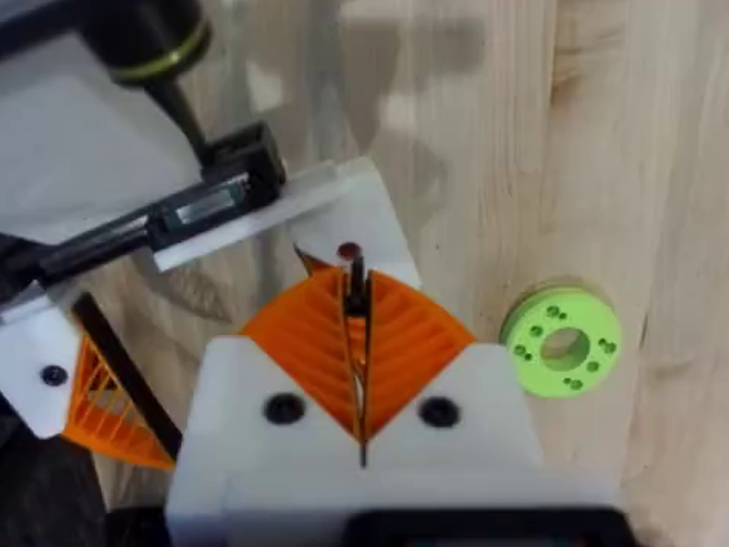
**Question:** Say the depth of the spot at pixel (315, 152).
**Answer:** 14.9 inches

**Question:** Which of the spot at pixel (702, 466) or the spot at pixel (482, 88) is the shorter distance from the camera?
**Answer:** The spot at pixel (482, 88)

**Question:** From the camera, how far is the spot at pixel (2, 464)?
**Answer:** 13.3 inches

